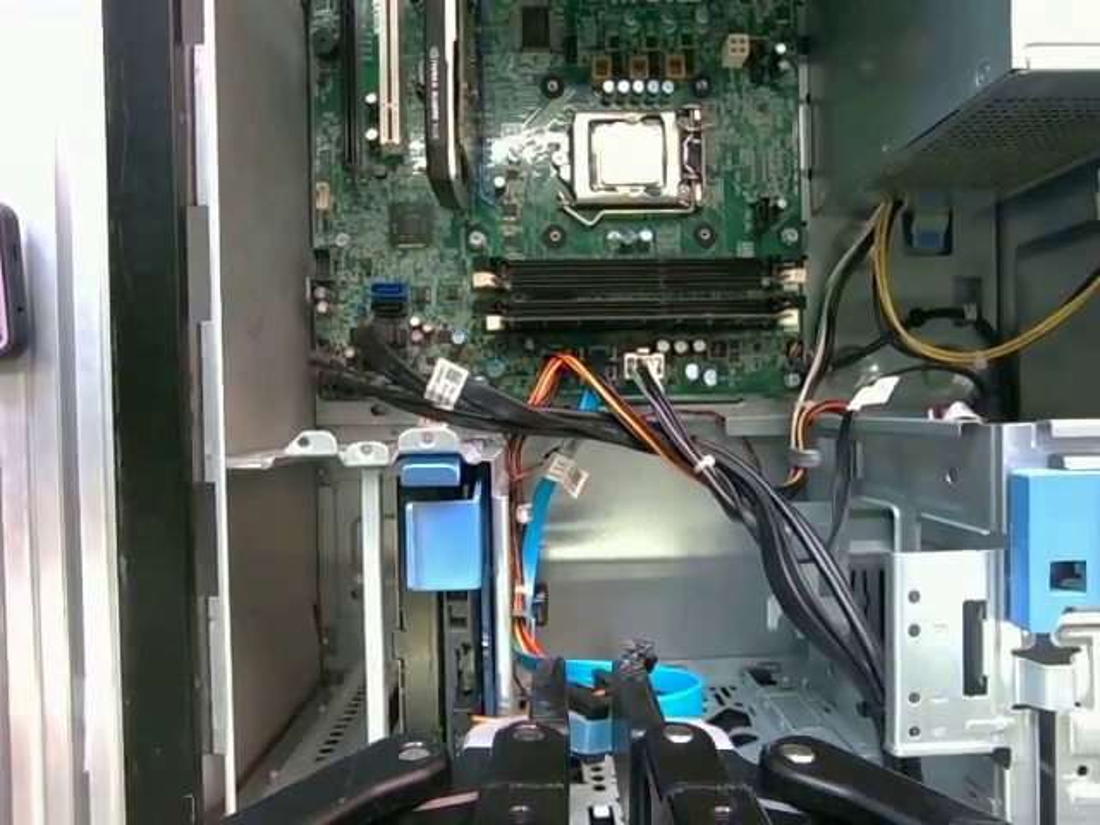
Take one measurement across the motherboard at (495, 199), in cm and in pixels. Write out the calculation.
Actual span ≈ 24.2 cm
Edges: (315, 199), (800, 199)
Span in pixels = 800 - 315 = 485 px
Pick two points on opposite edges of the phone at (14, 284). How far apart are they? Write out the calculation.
Actual span ≈ 7.2 cm
Edges: (14, 213), (14, 354)
Span in pixels = 354 - 213 = 141 px
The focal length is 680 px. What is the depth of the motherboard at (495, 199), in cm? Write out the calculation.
Depth = focal length · actual span / span in pixels = 680 · 24.2 / 485 = 33.9 cm
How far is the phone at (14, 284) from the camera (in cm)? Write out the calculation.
Depth = focal length · actual span / span in pixels = 680 · 7.2 / 141 = 34.7 cm
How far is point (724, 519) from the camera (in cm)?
36.4
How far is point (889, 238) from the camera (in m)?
0.35
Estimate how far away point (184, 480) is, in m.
0.18
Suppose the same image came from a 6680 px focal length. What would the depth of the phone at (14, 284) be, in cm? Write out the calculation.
Depth = focal length · actual span / span in pixels = 6680 · 7.2 / 141 = 341.1 cm
